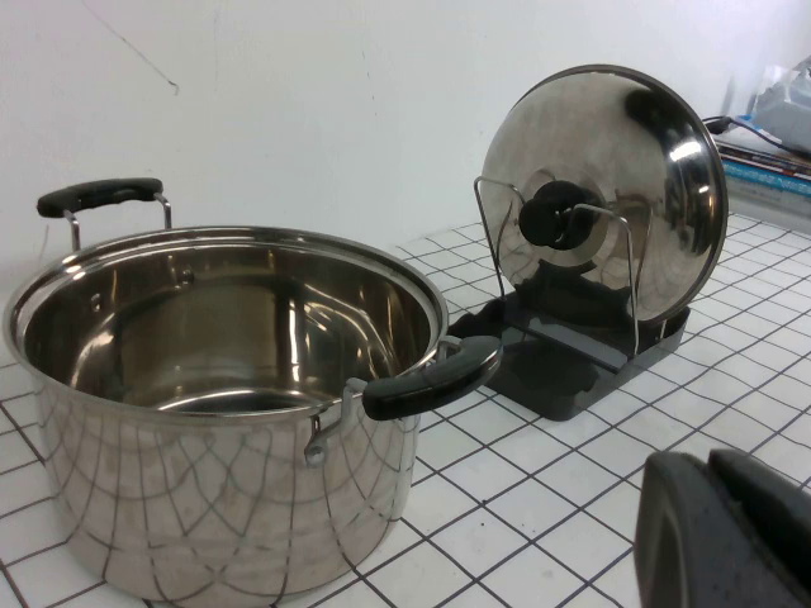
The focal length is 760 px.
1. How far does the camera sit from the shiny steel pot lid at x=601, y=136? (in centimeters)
54.6cm
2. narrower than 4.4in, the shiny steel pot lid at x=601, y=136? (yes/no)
no
